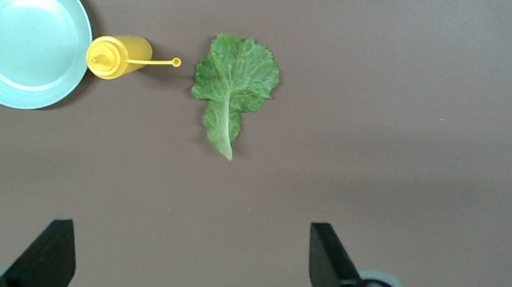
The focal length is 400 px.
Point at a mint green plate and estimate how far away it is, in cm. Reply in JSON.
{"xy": [23, 36], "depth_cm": 57.7}
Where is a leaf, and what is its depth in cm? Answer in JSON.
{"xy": [236, 76], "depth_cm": 56.9}
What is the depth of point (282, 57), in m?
0.579
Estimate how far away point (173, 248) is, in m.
0.623
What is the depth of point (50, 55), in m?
0.580
